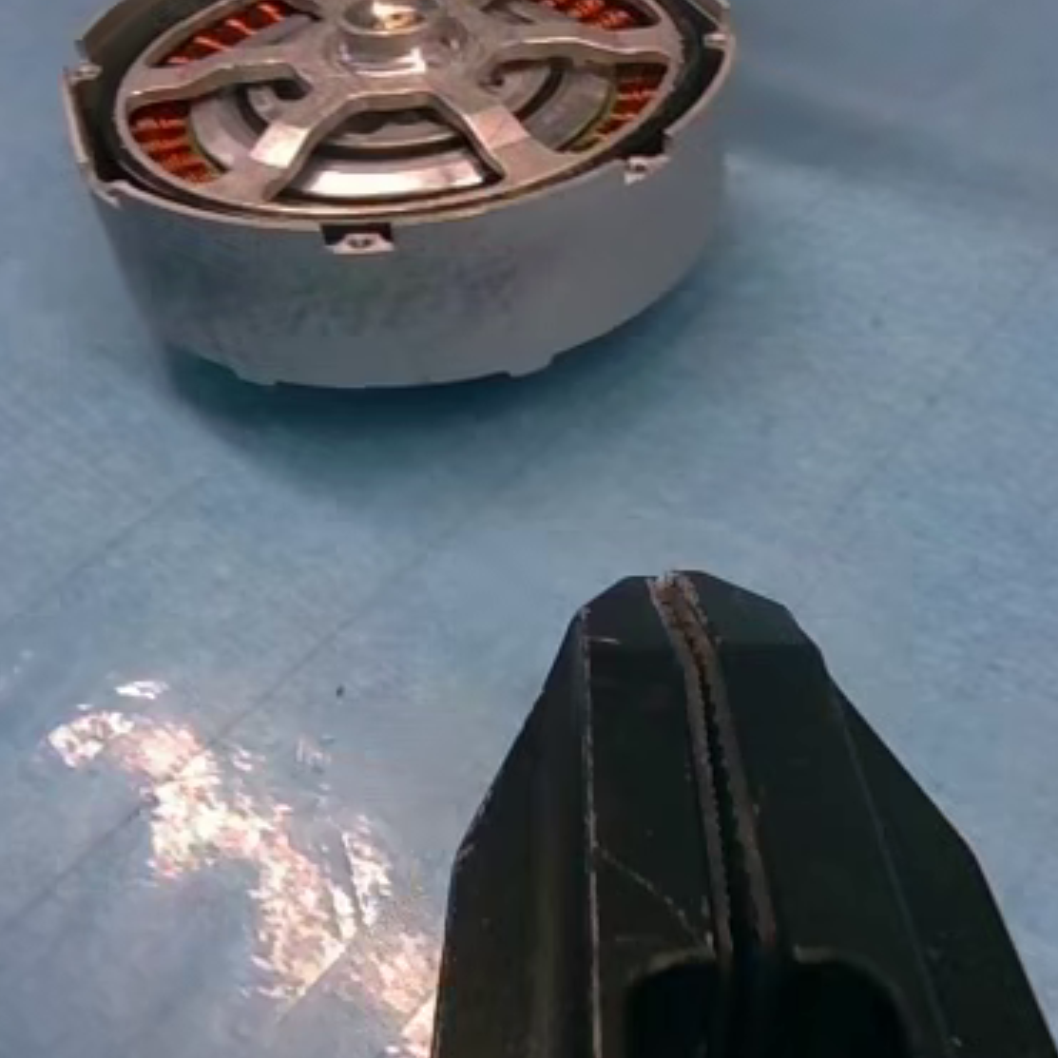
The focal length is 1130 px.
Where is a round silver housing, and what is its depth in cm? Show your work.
Position in the image: (392, 155)
Edge pixels: (86, 179), (714, 125)
Size in pixels = √((714 − 86)² + (179 − 125)²) = 630 px
True size ≈ 8.0 cm
Depth = focal length × true size ÷ size in pixels = 1130 × 8.0 ÷ 630 = 14.3 cm
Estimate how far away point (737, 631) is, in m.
0.082
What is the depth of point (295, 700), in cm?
13.0
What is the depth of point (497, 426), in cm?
15.5
